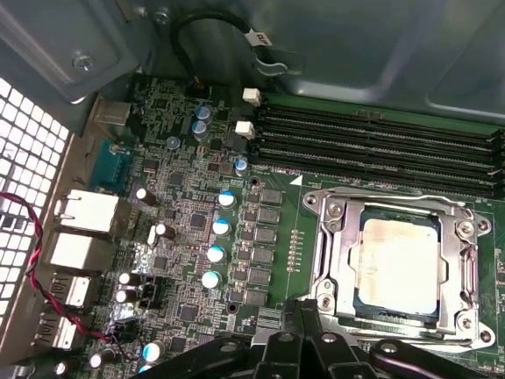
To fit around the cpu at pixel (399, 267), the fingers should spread 0.045 m.
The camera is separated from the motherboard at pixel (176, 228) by 0.185 m.
